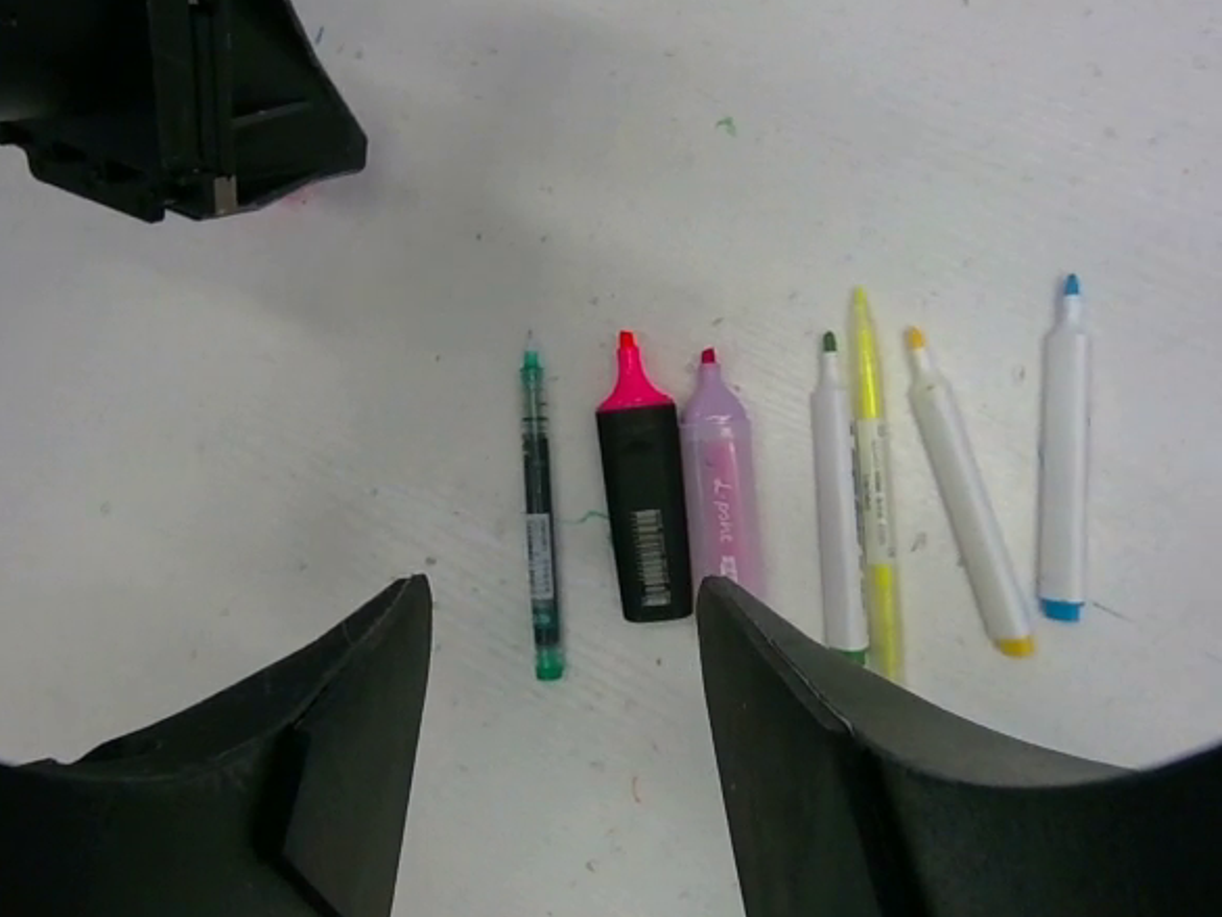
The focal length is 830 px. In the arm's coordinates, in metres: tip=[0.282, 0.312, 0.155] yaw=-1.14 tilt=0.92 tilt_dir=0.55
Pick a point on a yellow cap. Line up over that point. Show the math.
Yellow cap: at (1016, 648)
Going straight down, the gripper lands at: (629, 530)
Offset right in the image ≈ 0.125 m
Offset up in the image ≈ -0.039 m
Image right, in the arm's axes = (cos(yaw), sin(yaw)) = (cos(-1.14), sin(-1.14)) = (0.418, -0.909)
Image up, in the arm's axes = (-sin(yaw), cos(yaw)) = (0.909, 0.418)
Move = offset right * image right + offset up * image up = 0.125 * (0.418, -0.909) + (-0.039) * (0.909, 0.418) = (0.017, -0.130) m
New position = tip + move = (0.282, 0.312) + (0.017, -0.130) = (0.299, 0.182) m
Distance to move = sqrt(0.017^2 + (-0.130)^2) = 0.131 m
Already lined up (within 0.02 m)? 0.131 >= 0.02, so no
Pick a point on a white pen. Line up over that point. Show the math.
White pen: at (1001, 602)
Going straight down, the gripper lands at: (629, 530)
Offset right in the image ≈ 0.121 m
Offset up in the image ≈ -0.024 m
Image right, in the arm's axes = (cos(yaw), sin(yaw)) = (cos(-1.14), sin(-1.14)) = (0.418, -0.909)
Image up, in the arm's axes = (-sin(yaw), cos(yaw)) = (0.909, 0.418)
Move = offset right * image right + offset up * image up = 0.121 * (0.418, -0.909) + (-0.024) * (0.909, 0.418) = (0.029, -0.120) m
New position = tip + move = (0.282, 0.312) + (0.029, -0.120) = (0.311, 0.192) m
Distance to move = sqrt(0.029^2 + (-0.120)^2) = 0.123 m
Already lined up (within 0.02 m)? 0.123 >= 0.02, so no
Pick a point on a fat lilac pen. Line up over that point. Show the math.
Fat lilac pen: at (717, 435)
Going straight down, the gripper lands at: (629, 530)
Offset right in the image ≈ 0.029 m
Offset up in the image ≈ 0.030 m
Image right, in the arm's axes = (cos(yaw), sin(yaw)) = (cos(-1.14), sin(-1.14)) = (0.418, -0.909)
Image up, in the arm's axes = (-sin(yaw), cos(yaw)) = (0.909, 0.418)
Move = offset right * image right + offset up * image up = 0.029 * (0.418, -0.909) + 0.030 * (0.909, 0.418) = (0.039, -0.014) m
New position = tip + move = (0.282, 0.312) + (0.039, -0.014) = (0.321, 0.298) m
Distance to move = sqrt(0.039^2 + (-0.014)^2) = 0.041 m
Already lined up (within 0.02 m)? 0.041 >= 0.02, so no
